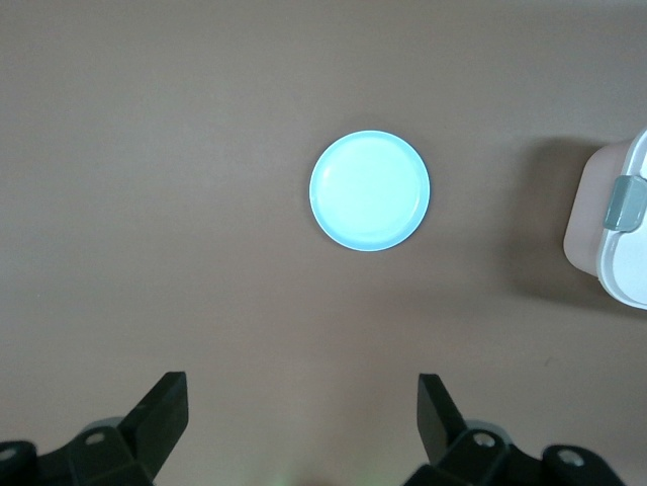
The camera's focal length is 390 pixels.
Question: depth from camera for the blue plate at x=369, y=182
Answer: around 24.2 in

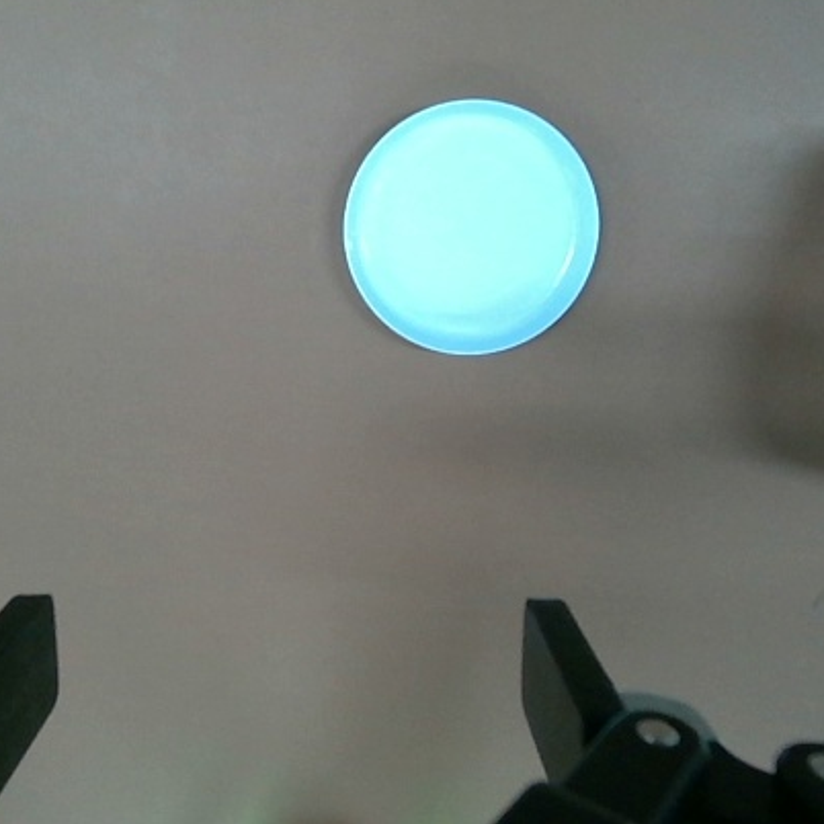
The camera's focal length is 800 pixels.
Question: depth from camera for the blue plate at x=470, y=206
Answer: around 23.1 in

